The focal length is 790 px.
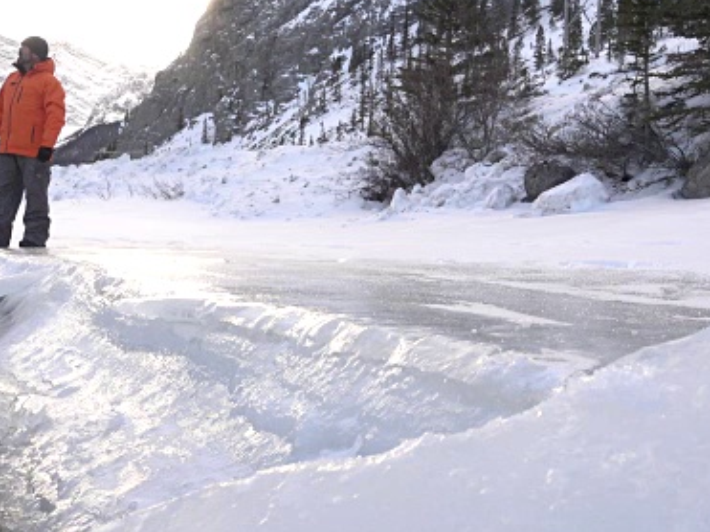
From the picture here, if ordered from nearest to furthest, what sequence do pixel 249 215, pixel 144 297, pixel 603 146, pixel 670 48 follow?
pixel 144 297 < pixel 603 146 < pixel 249 215 < pixel 670 48

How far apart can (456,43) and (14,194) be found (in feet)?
32.6

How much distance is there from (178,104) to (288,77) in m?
15.6

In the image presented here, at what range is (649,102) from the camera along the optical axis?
9.91 m

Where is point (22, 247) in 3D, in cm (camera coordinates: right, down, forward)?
(-250, -14, 570)

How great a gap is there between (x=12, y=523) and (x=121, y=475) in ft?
0.71

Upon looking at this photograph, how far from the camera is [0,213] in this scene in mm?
6088

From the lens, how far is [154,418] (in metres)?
1.69

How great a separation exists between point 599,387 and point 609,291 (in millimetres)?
1529

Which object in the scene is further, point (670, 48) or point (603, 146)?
point (670, 48)

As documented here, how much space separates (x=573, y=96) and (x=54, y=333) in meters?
12.0

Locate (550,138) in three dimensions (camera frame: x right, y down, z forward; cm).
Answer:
(238, -157, 1002)

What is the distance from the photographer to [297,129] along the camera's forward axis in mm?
47464

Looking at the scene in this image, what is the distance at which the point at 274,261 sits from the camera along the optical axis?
399 centimetres

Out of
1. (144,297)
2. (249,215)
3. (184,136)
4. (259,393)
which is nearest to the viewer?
(259,393)

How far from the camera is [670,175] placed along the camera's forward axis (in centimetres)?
913

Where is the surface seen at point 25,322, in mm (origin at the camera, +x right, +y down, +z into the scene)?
(-1254, 216, 2895)

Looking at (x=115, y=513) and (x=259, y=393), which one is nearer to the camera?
(x=115, y=513)

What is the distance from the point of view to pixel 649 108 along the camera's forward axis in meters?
9.55

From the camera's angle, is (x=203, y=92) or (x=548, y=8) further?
(x=203, y=92)

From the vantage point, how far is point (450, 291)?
2.52 metres

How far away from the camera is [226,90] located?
237ft

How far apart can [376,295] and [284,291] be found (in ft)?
0.95
